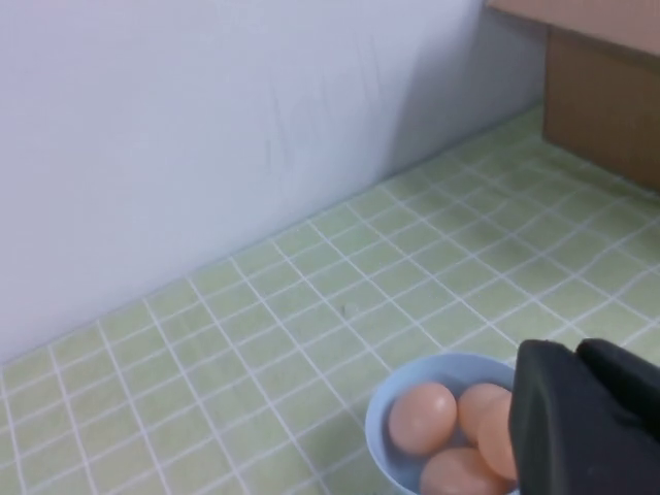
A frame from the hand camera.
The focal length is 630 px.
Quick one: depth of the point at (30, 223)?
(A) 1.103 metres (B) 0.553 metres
(B)
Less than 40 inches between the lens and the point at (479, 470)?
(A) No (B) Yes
(B)
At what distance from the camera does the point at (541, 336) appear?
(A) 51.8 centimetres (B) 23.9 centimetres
(A)
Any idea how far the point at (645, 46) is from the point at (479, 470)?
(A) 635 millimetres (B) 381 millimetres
(B)
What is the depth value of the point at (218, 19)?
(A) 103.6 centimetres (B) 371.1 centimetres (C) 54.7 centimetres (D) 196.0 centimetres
(C)
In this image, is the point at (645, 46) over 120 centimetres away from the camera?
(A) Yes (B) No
(B)
